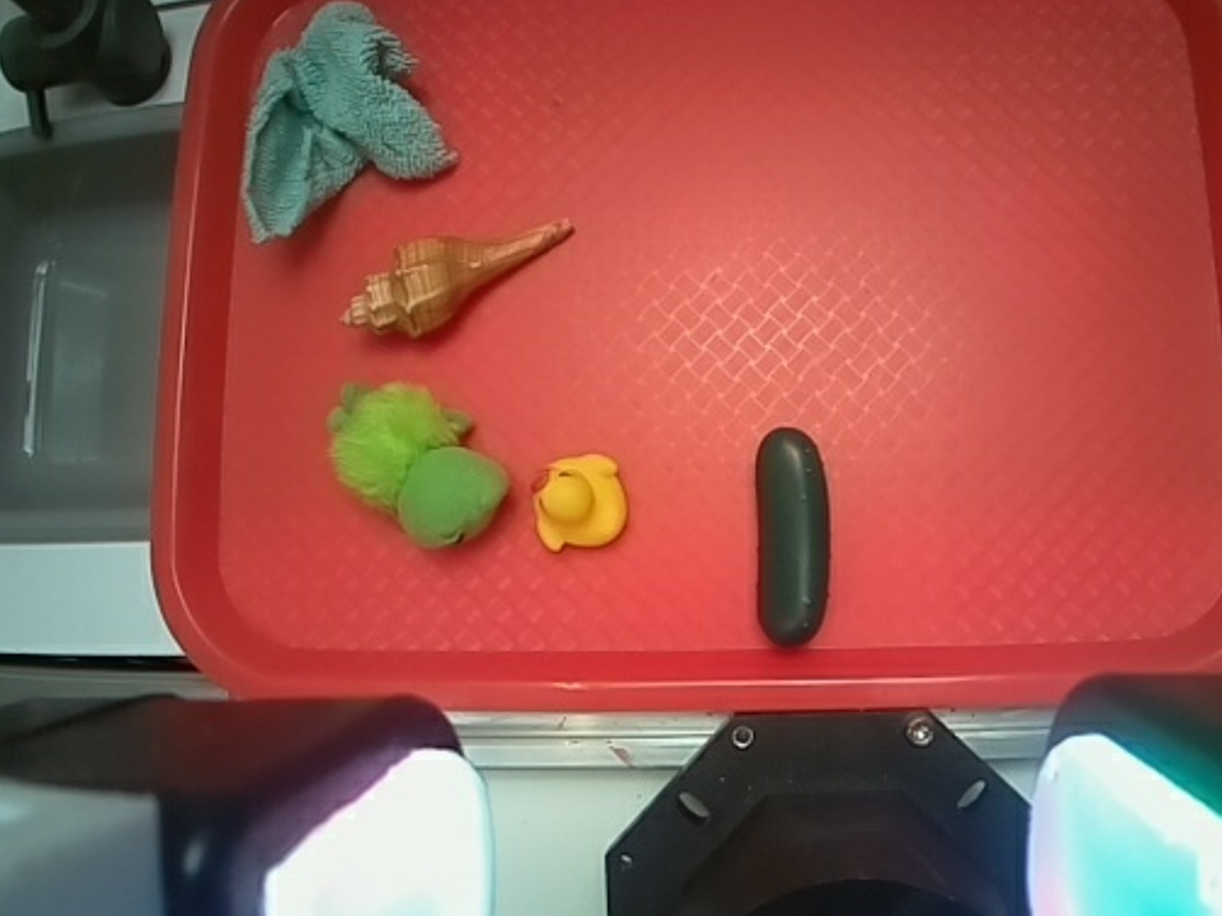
**Question:** need width of the green animal located at (419,470)
Answer in mm. Leave out the unit.
**Answer:** 41

**Question:** What's the depth of the green animal located at (419,470) in this frame in mm? Leave out the unit.
**Answer:** 265

